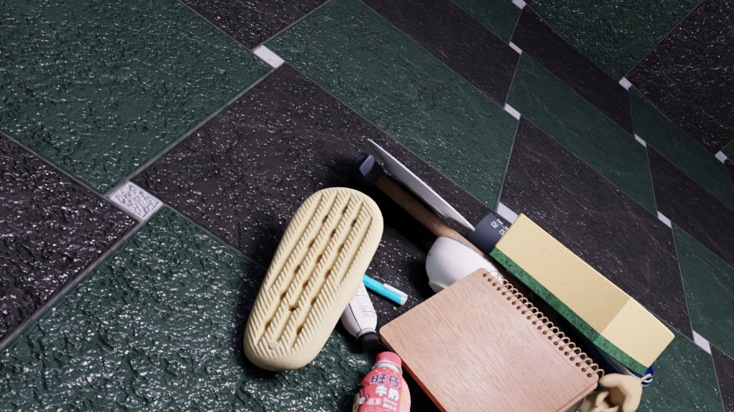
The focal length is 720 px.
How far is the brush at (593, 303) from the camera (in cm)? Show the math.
Opposite edges: (504, 232), (657, 356)
Real size across the view ≈ 28.5 cm
Apparent size = √((657 − 504)² + (356 − 232)²) = 197 px
Depth = focal length × real size ÷ apparent size = 720 × 28.5 ÷ 197 = 104.2 cm
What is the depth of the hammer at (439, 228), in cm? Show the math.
Opposite edges: (358, 154), (527, 299)
Real size across the view ≈ 32.4 cm
Apparent size = √((527 − 358)² + (299 − 154)²) = 223 px
Depth = focal length × real size ÷ apparent size = 720 × 32.4 ÷ 223 = 104.6 cm
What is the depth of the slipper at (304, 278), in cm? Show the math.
Opposite edges: (354, 189), (272, 370)
Real size across the view ≈ 22.6 cm
Apparent size = √((354 − 272)² + (370 − 189)²) = 199 px
Depth = focal length × real size ÷ apparent size = 720 × 22.6 ÷ 199 = 81.8 cm
